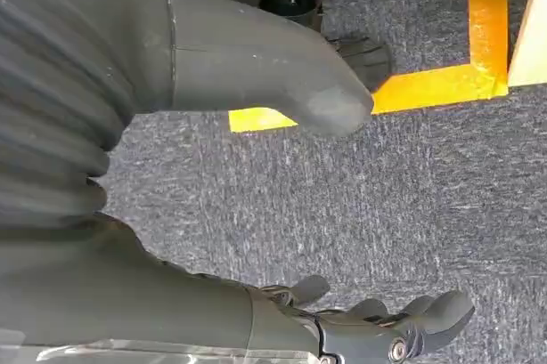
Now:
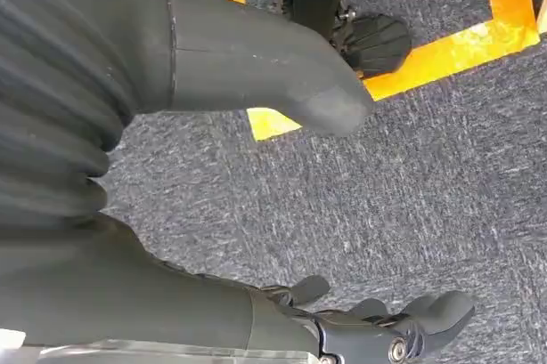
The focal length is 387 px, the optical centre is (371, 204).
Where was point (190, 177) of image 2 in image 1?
[162, 154]
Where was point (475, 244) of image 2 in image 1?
[418, 268]
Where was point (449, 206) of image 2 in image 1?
[400, 229]
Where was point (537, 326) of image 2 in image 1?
[460, 352]
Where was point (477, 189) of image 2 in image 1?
[429, 218]
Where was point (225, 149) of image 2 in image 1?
[201, 134]
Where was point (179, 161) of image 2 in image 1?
[154, 136]
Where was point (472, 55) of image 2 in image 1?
[446, 93]
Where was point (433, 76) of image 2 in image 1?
[406, 105]
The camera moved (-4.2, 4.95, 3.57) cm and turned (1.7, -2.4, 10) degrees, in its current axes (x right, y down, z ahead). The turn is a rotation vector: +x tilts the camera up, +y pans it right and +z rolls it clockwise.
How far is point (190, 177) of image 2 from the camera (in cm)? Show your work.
Same point in image 1: (162, 154)
Lens distortion: small
With the camera's turn undone = (162, 154) rotated by (-1.7, 2.4, -10) degrees = (178, 201)
Parallax in y = 201 − 177 = 24 px
Pixels from centre = 201 − 204 = -3 px
Depth = (focal length × move down − pixels from centre × move ahead) / parallax = (387 × 4.95 − (-3) × 3.57) / 24 = (1915.65 − (-10.71)) / 24 = 1926.36 / 24 = 80.3 cm
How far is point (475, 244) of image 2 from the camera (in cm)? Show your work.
Same point in image 1: (418, 268)
Lens distortion: small
With the camera's turn undone = (418, 268) rotated by (-1.7, 2.4, -10) degrees = (446, 270)
Parallax in x = 446 − 475 = -29 px
Pixels from centre = 446 − 371 = 75 px
Depth = (focal length × move right − pixels from centre × move ahead) / parallax = (387 × (-4.2) − 75 × 3.57) / (-29) = (-1625.4 − 267.75) / (-29) = -1893.15 / (-29) = 65.3 cm
